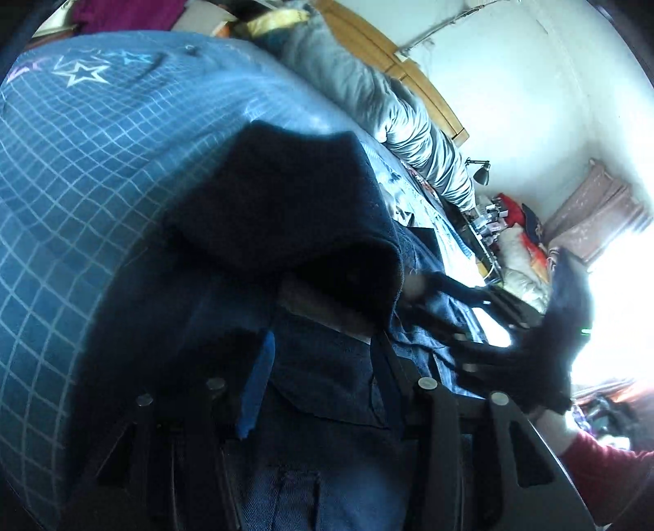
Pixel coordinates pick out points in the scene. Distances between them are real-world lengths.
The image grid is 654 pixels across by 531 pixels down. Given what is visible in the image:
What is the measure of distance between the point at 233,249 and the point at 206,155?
84 millimetres

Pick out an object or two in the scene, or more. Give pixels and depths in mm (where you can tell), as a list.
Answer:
- blue grid bedspread (82,172)
- navy garment (285,204): 156 mm
- red sleeve (604,466)

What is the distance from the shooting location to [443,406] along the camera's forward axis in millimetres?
62

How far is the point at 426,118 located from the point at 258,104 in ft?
3.795

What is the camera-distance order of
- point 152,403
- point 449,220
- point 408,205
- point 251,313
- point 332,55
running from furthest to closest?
point 449,220
point 332,55
point 408,205
point 251,313
point 152,403

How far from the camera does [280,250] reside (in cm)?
13.0

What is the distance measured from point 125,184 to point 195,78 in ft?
0.678

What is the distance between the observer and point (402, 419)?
0.064 meters

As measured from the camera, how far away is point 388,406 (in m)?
0.080

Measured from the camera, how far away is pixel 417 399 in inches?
2.77

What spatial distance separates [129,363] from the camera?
6.8cm

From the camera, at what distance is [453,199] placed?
1.356 meters

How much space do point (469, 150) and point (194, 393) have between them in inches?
87.55

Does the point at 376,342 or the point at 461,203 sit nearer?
the point at 376,342

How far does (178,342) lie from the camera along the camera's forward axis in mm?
88

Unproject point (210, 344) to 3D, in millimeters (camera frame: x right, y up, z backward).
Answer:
(-49, -31, -98)

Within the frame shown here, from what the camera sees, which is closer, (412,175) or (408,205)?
(408,205)

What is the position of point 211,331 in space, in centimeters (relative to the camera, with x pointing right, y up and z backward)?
(-4.9, -2.7, -10.2)
